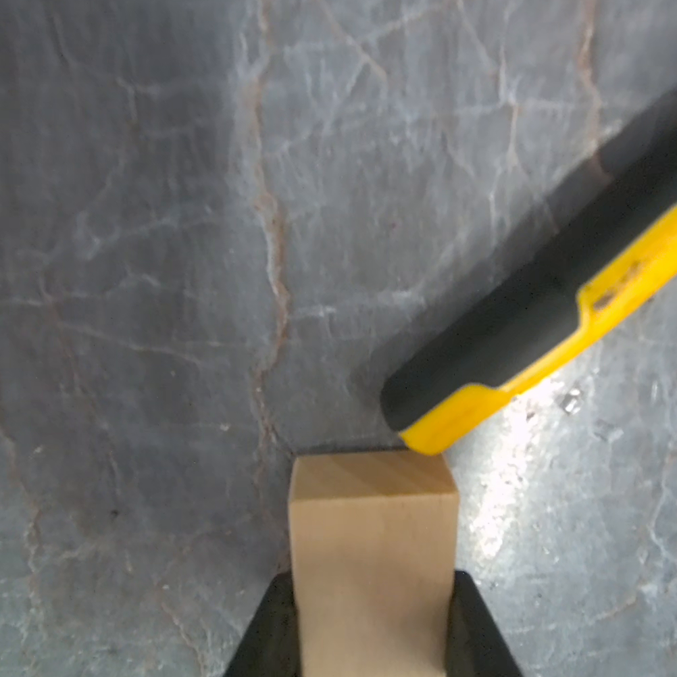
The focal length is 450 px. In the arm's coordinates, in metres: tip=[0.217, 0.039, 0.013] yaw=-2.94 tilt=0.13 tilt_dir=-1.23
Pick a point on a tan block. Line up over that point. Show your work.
Tan block: at (371, 520)
Where the gripper would land: (379, 608)
Offset right in the image ≈ -0.002 m
Offset up in the image ≈ 0.027 m
Image right, in the arm's axes = (cos(yaw), sin(yaw)) = (cos(-2.94), sin(-2.94)) = (-0.980, -0.200)
Image up, in the arm's axes = (-sin(yaw), cos(yaw)) = (0.200, -0.980)
Move = offset right × image right + offset up × image up = -0.002 × (-0.980, -0.200) + 0.027 × (0.200, -0.980) = (0.007, -0.026) m
Goal = tip + move = (0.217, 0.039) + (0.007, -0.026) = (0.224, 0.013) m
Length of the move = √(0.007² + (-0.026)²) = 0.027 m
Lined up to begin with (within 0.02 m)? 0.027 ≥ 0.02, so no
